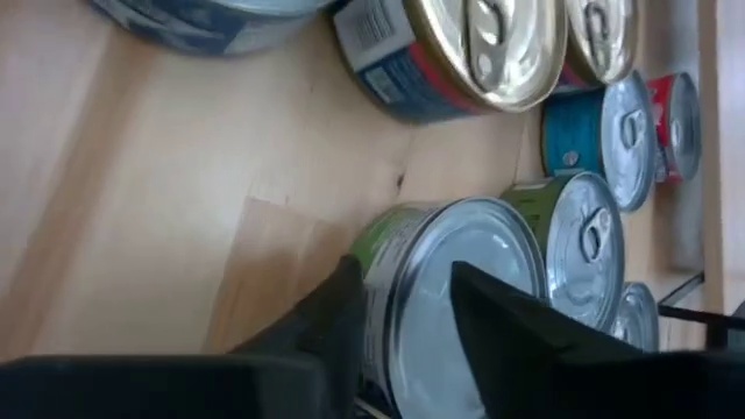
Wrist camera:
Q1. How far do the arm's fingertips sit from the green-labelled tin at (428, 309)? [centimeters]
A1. 1.3 cm

